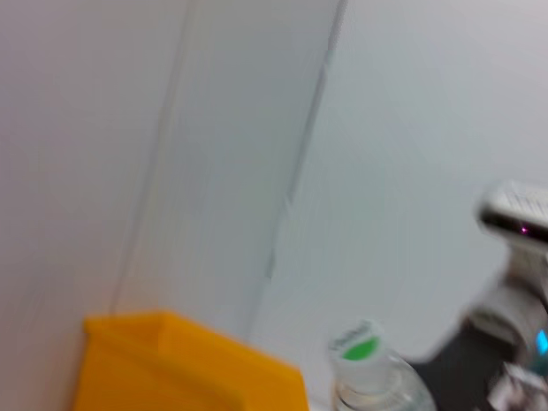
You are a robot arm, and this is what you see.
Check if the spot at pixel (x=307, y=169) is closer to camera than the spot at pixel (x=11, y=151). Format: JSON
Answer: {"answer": false}
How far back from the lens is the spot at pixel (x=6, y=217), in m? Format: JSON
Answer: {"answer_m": 0.415}
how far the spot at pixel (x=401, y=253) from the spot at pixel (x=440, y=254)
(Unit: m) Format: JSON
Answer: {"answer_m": 0.059}
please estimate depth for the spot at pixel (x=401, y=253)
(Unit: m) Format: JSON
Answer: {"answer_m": 0.866}
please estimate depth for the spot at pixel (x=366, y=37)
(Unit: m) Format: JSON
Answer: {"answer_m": 0.913}
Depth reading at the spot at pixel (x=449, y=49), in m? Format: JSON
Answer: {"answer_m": 0.862}
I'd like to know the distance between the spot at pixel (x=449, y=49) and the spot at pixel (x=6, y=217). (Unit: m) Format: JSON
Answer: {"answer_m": 0.705}
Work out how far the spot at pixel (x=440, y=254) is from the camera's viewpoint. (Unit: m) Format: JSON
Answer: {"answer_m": 0.844}
